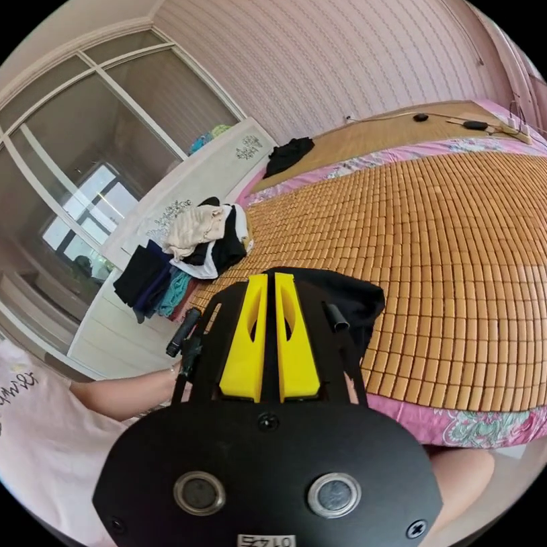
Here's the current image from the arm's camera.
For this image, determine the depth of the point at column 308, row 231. 25.7 inches
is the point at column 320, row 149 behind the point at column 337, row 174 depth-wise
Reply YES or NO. YES
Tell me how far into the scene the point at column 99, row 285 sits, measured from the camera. 36.5 inches
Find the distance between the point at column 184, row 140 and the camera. 51.2 inches
